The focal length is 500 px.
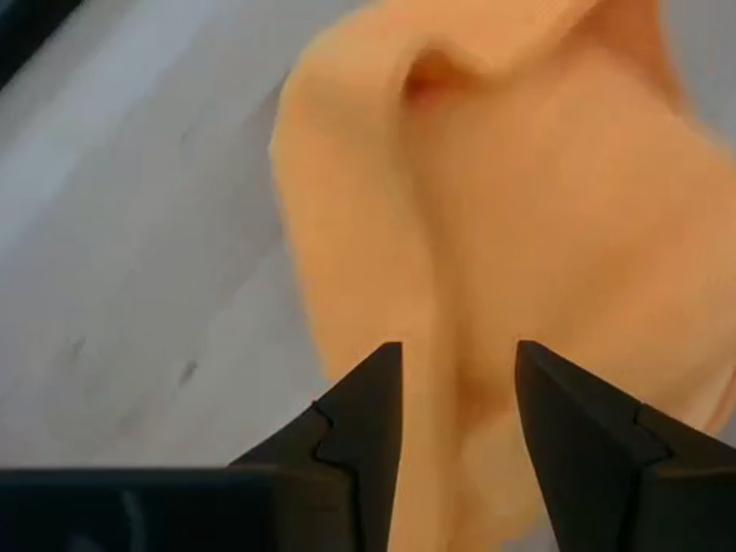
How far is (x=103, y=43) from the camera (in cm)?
23.0

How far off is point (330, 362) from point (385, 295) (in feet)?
0.098

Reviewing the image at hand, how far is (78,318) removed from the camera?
205 mm

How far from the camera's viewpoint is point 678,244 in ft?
0.414

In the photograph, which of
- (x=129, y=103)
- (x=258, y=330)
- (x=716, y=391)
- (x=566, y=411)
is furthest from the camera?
(x=129, y=103)

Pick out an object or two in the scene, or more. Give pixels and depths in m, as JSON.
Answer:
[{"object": "orange towel", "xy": [537, 215], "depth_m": 0.135}]

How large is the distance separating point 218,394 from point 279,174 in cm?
8.3

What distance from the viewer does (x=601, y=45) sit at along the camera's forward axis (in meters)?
0.142

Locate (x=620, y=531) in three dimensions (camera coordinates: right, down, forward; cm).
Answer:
(3.3, 3.3, 6.1)

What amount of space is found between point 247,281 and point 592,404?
0.140 m

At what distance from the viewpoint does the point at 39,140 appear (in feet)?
0.751

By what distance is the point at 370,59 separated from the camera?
0.435ft

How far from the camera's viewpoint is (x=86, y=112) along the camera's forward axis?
0.736ft

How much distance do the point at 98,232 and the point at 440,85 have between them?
0.494 feet

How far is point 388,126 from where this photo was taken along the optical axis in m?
0.130

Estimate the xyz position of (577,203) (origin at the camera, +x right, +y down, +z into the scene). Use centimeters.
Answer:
(5.8, -2.0, 13.3)

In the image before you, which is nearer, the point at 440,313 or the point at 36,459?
the point at 440,313

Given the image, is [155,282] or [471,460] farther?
[155,282]
